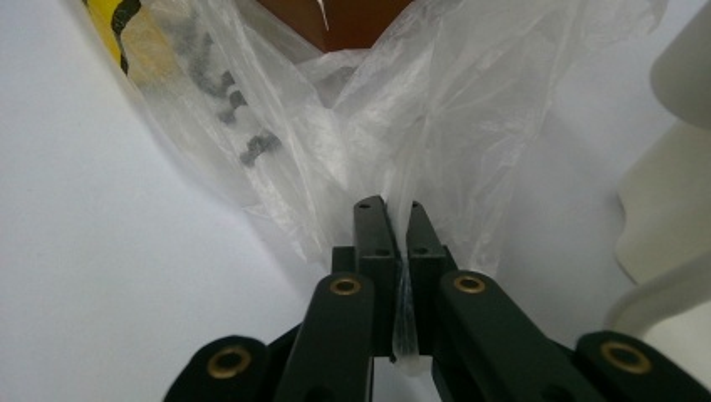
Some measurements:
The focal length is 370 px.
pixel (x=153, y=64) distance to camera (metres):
0.13
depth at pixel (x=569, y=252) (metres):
0.11
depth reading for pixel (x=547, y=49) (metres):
0.13
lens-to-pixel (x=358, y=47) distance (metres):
0.14
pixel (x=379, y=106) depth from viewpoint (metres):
0.13
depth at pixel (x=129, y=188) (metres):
0.13
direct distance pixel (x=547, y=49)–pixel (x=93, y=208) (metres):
0.17
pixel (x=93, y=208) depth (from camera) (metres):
0.13
